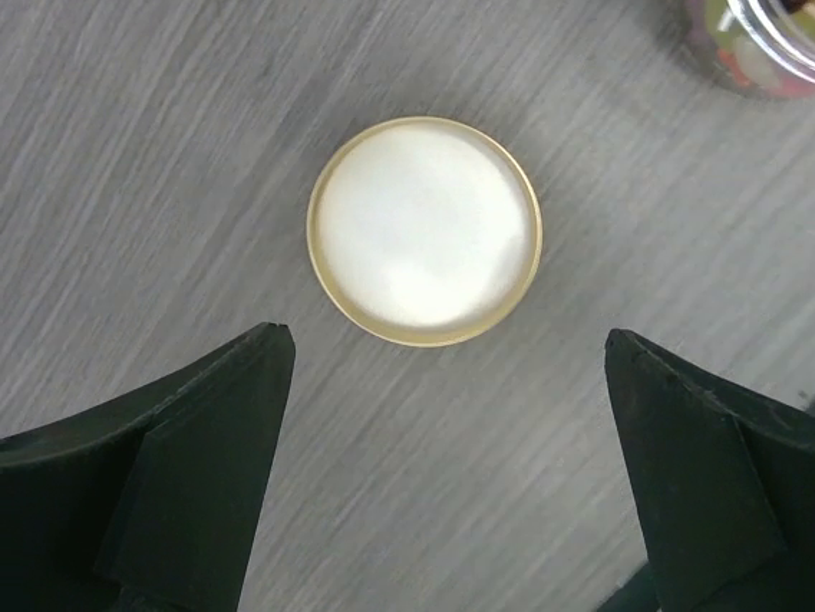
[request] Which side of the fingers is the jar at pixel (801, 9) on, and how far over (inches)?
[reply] Something like 3.8 in right.
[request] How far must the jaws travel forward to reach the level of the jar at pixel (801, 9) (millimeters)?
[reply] 70 mm in the pointing direction.
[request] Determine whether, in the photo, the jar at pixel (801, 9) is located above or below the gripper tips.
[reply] The jar at pixel (801, 9) appears above the gripper tips in the photo.
